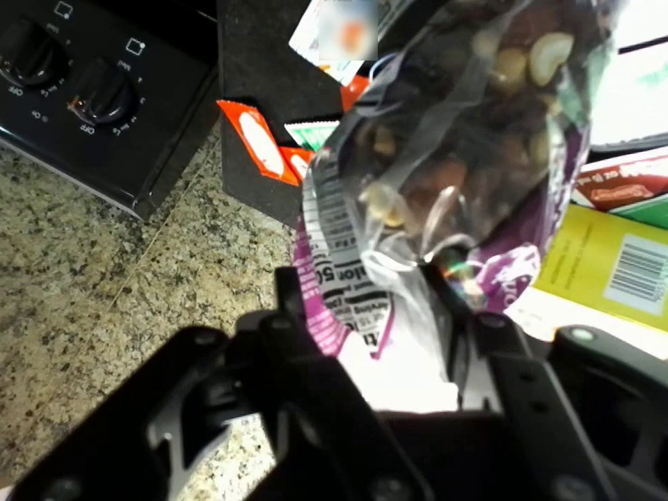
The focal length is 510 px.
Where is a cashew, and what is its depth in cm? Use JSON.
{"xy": [552, 47], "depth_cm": 14.7}
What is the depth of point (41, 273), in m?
0.486
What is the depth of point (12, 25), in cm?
43.1
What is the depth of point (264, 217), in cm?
52.7
